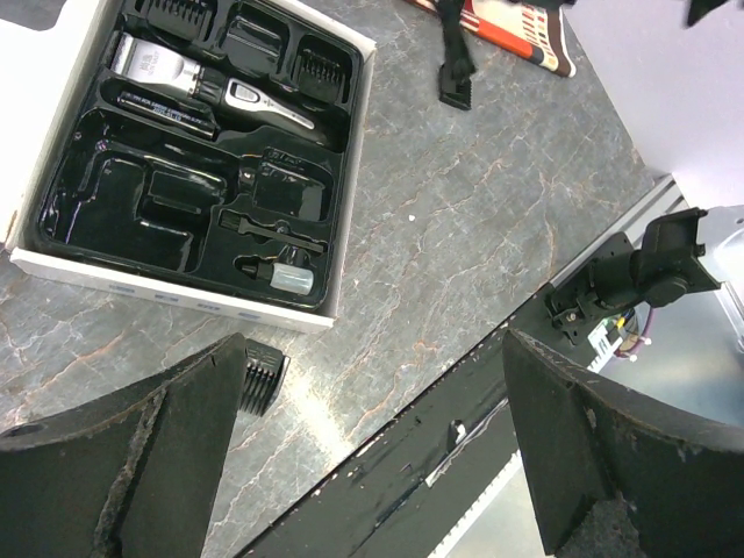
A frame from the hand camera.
- Can you tell me the distance from the gripper's fingers to the white box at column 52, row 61?
- 30.0 cm
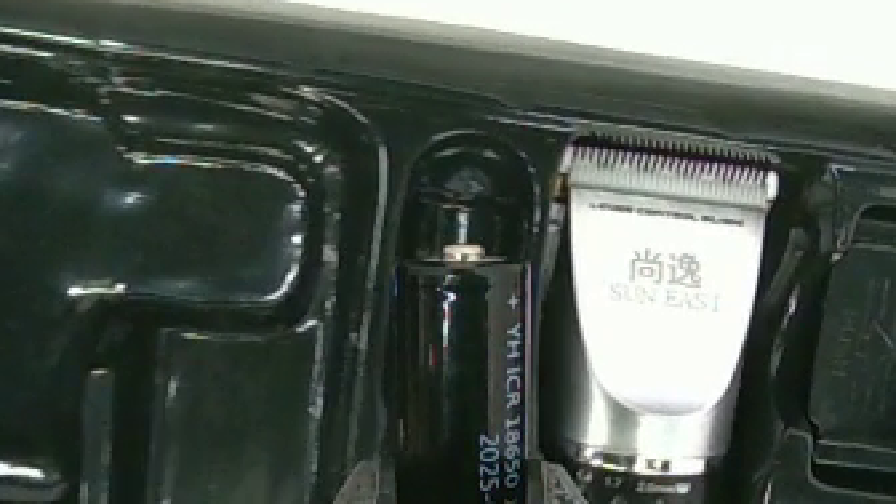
- Can you tell me the distance from the gripper's fingers to the black cylindrical battery at column 465, row 316?
- 2.9 cm
